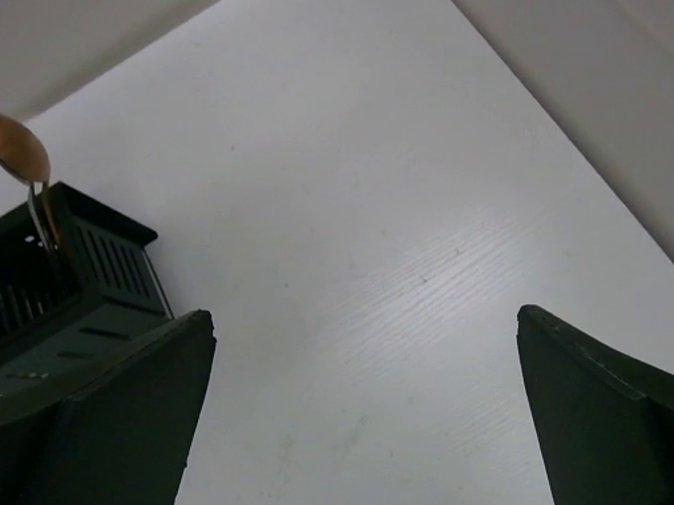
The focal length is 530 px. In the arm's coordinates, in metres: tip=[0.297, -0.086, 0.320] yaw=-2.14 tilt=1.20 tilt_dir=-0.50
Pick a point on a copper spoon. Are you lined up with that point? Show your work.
Copper spoon: at (17, 150)
Where the gripper would land, going straight down: (440, 388)
Gap right in the picture ≈ -0.253 m
Gap up in the picture ≈ 0.141 m
Picture right, in the arm's axes = (cos(yaw), sin(yaw)) = (cos(-2.14), sin(-2.14)) = (-0.539, -0.842)
Picture up, in the arm's axes = (-sin(yaw), cos(yaw)) = (0.842, -0.539)
Move = gap right × picture right + gap up × picture up = -0.253 × (-0.539, -0.842) + 0.141 × (0.842, -0.539) = (0.255, 0.137) m
Target = tip + move = (0.297, -0.086) + (0.255, 0.137) = (0.552, 0.051) m
Distance to move = √(0.255² + 0.137²) = 0.289 m
Lined up (within 0.02 m)? 0.289 ≥ 0.02, so no
